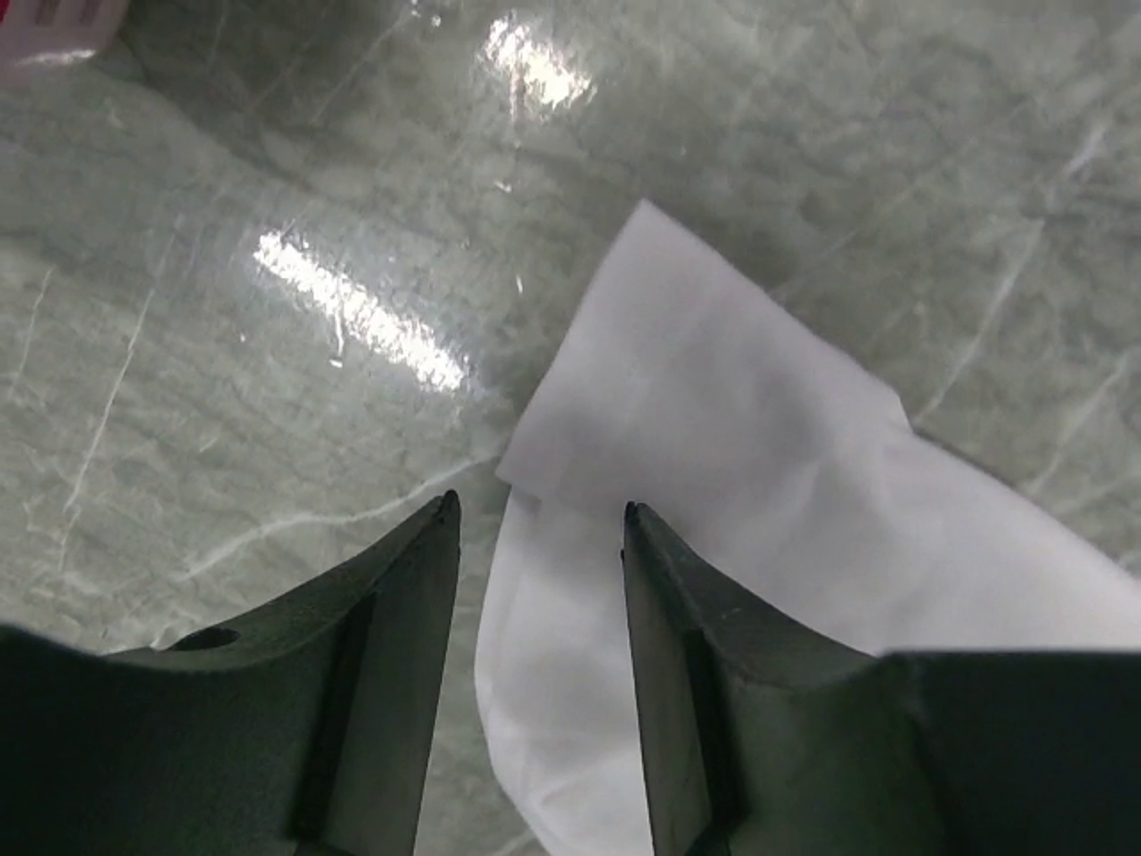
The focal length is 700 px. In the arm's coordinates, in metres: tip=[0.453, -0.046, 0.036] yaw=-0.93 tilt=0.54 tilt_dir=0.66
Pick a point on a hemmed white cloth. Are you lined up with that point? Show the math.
Hemmed white cloth: pixel (687, 400)
Going straight down, the gripper lands at: (545, 471)
Error right in the picture ≈ 0.033 m
Error up in the picture ≈ 0.020 m
Picture right, in the arm's axes = (cos(yaw), sin(yaw)) = (cos(-0.93), sin(-0.93)) = (0.598, -0.802)
Picture up, in the arm's axes = (-sin(yaw), cos(yaw)) = (0.802, 0.598)
Move = error right × picture right + error up × picture up = 0.033 × (0.598, -0.802) + 0.020 × (0.802, 0.598) = (0.036, -0.015) m
Goal = tip + move = (0.453, -0.046) + (0.036, -0.015) = (0.489, -0.061) m
Distance to move = √(0.036² + (-0.015)²) = 0.039 m
Lined up (within 0.02 m)? 0.039 ≥ 0.02, so no
